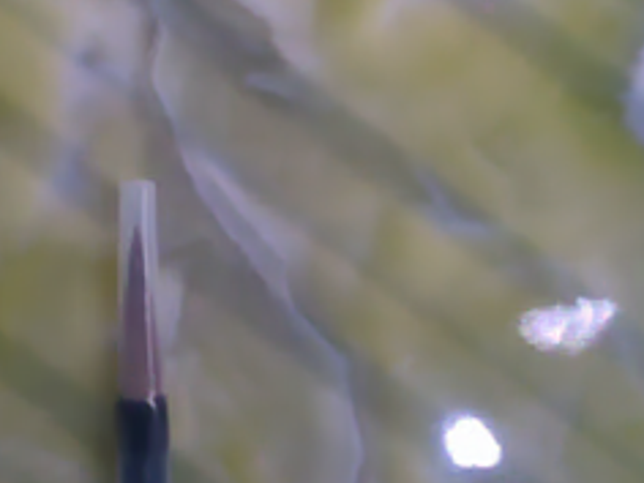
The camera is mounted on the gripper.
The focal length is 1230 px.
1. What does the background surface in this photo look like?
A blurry yellow-green surface with greyish streaks
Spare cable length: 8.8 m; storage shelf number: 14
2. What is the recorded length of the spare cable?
8.8 m
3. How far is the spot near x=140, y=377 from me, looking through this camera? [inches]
The camera sees the spot near x=140, y=377 at a depth of 10.0 inches.
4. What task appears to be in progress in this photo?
Unclear; possibly close-up probing or inspection
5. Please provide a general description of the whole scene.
A narrow, tapered pinkish object with a pale translucent tip and a dark base rises from the bottom edge on the left. On the right are a bright white spot and an irregular, whitish, sparkling lump. The background is a blurry yellow-green surface crossed by greyish diagonal streaks.
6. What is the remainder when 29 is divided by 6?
The remainder is 5.
